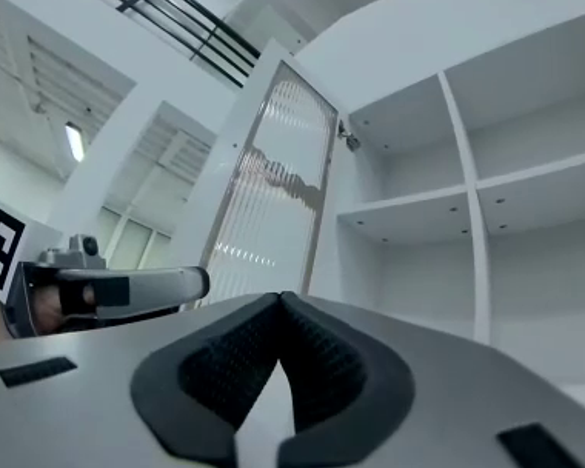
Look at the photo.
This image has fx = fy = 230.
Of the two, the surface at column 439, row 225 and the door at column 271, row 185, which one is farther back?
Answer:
the surface at column 439, row 225
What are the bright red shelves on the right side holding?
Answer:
The shelves on the right are white rather than red, and the parts in view look empty.
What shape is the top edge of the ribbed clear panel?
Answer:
The top edge of the panel is curved like an arch.
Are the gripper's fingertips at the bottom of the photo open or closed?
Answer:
Closed, with tips touching
